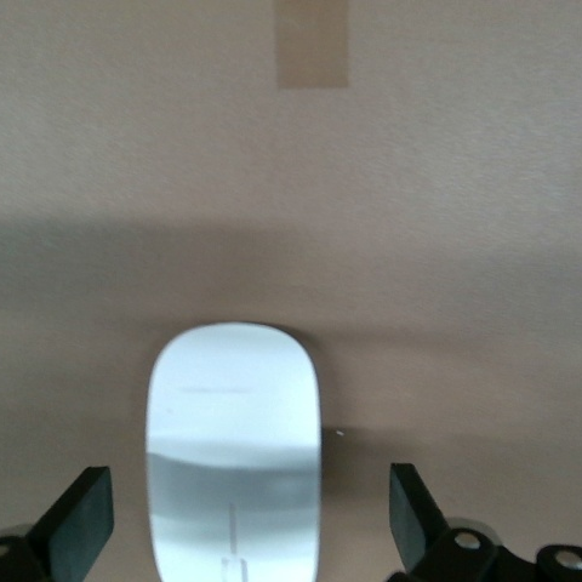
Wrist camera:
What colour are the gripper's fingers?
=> The gripper's fingers are black.
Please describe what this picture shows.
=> The picture shows a glossy white computer mouse on a tan surface, with two dark gripper fingers on either side of it and a darker tan rectangular patch near the top.
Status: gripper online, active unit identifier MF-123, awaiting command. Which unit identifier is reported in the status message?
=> MF-123
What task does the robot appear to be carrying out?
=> The robot appears to be positioning its gripper to pick up a computer mouse.
